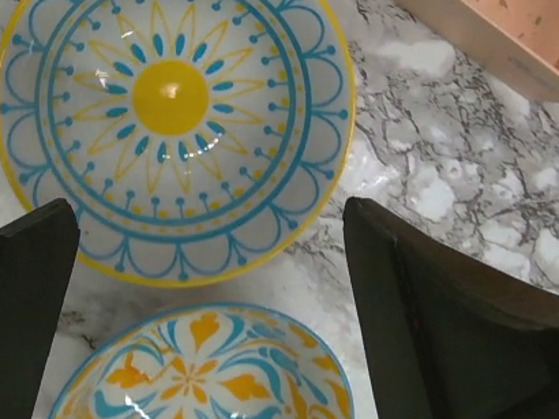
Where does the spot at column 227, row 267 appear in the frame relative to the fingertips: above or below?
below
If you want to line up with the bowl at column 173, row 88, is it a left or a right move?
left
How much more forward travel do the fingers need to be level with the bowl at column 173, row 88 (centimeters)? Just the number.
7.7
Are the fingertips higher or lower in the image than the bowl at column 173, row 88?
lower
